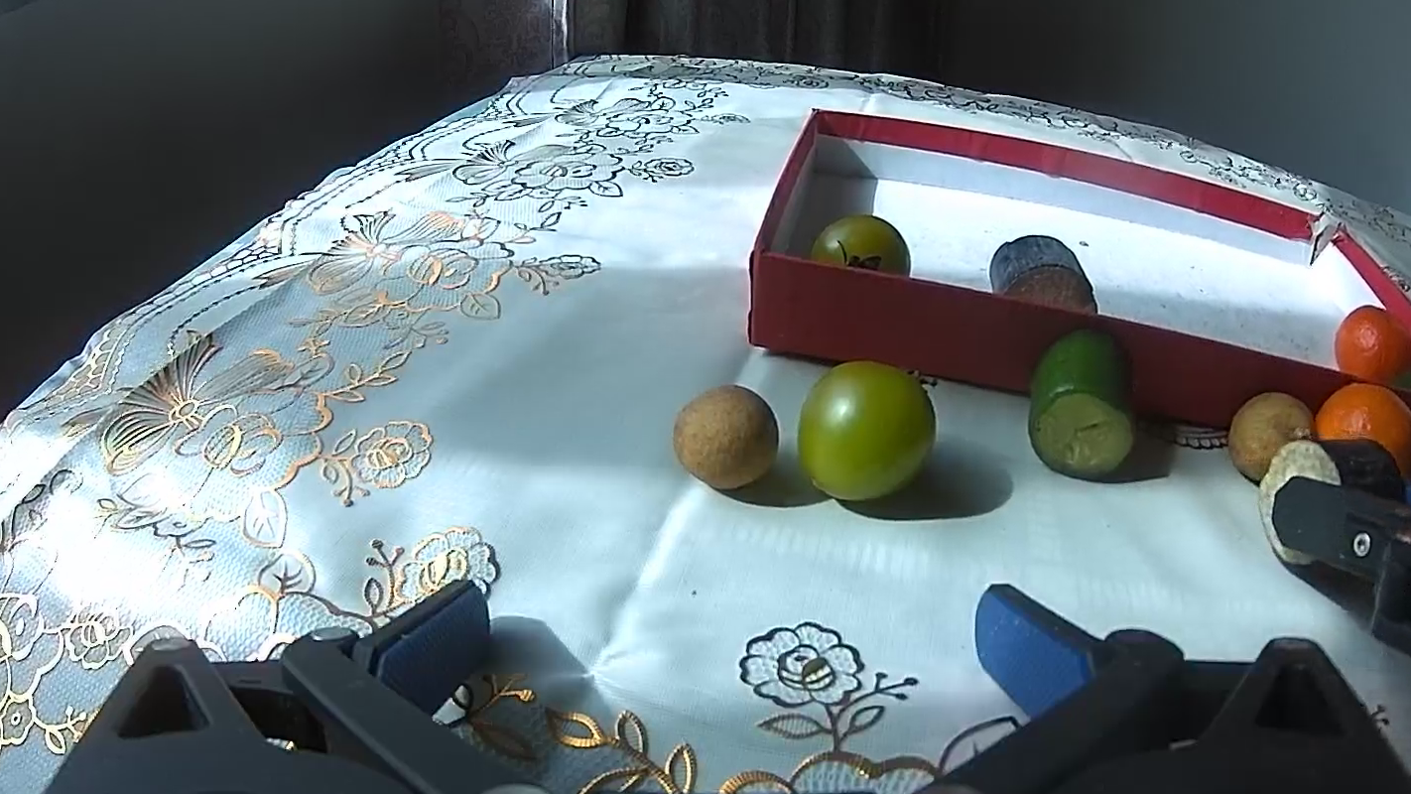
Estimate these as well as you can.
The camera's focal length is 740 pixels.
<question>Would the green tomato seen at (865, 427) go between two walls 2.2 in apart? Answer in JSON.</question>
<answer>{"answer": true}</answer>
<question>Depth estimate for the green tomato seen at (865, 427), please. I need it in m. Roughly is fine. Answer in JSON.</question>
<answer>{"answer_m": 0.17}</answer>
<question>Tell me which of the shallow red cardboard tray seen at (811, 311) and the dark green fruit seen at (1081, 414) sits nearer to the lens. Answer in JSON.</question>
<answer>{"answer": "dark green fruit"}</answer>
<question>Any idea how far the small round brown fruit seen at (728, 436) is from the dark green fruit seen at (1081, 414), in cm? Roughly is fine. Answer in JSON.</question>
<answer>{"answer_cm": 10}</answer>
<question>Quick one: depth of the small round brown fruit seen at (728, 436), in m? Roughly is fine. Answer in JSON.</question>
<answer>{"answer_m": 0.18}</answer>
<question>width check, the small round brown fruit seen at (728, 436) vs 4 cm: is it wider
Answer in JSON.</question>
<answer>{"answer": false}</answer>
